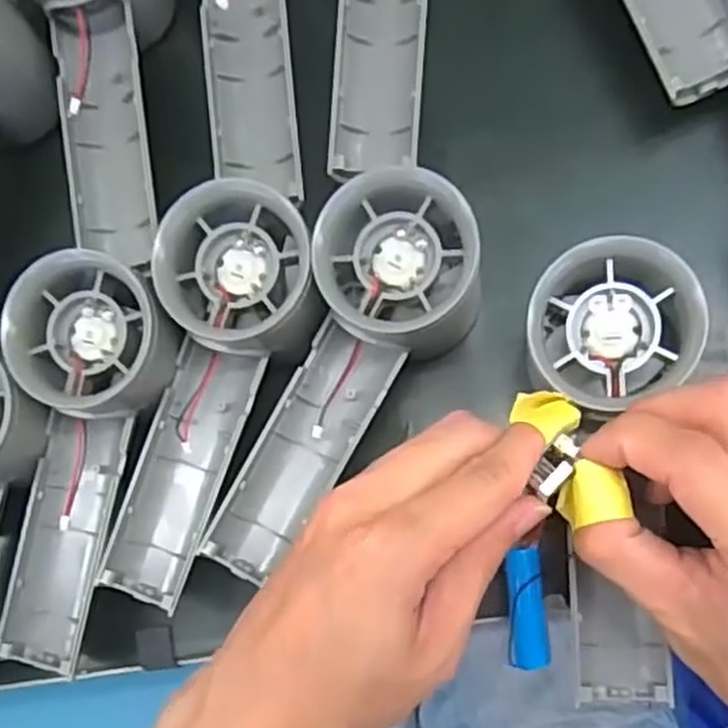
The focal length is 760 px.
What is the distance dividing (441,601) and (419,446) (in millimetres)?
49

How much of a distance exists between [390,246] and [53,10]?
168 millimetres

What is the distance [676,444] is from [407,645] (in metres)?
0.10

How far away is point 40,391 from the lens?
0.29 m

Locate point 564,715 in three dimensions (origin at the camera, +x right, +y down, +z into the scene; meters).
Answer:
(0.117, 0.205, 0.410)

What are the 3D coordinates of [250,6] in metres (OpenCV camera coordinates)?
(-0.044, -0.139, 0.334)

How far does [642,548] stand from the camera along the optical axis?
22.7 centimetres

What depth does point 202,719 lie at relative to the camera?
0.23 metres

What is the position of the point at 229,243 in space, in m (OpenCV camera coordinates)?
(-0.048, -0.042, 0.295)

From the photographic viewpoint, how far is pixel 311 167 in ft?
1.03

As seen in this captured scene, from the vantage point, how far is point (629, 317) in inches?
10.38

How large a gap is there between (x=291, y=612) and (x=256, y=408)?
0.324 feet

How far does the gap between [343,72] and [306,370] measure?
4.57 inches

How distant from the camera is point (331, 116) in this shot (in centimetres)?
31.3

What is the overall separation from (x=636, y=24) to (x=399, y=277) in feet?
0.42

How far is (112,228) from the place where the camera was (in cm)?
32.7

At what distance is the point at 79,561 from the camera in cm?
31.0

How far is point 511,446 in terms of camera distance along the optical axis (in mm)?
234
